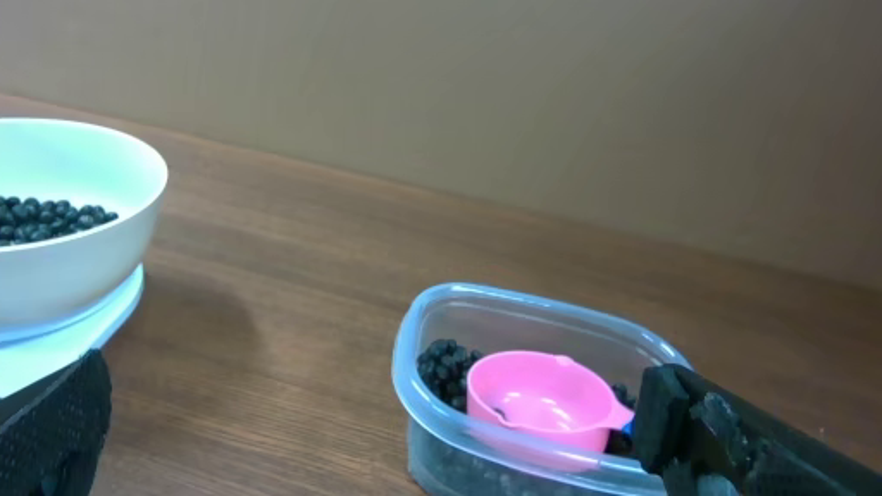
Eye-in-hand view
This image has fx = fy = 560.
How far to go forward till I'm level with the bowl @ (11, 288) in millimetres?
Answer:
143
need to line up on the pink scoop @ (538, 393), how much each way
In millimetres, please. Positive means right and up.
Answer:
86, -164
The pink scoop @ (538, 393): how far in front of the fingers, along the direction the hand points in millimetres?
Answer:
164
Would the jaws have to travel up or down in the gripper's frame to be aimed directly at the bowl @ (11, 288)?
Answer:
down
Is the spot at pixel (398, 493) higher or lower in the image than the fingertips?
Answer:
lower
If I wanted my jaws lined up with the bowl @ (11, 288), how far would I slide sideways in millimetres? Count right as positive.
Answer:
-175
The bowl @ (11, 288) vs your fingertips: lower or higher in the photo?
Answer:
higher
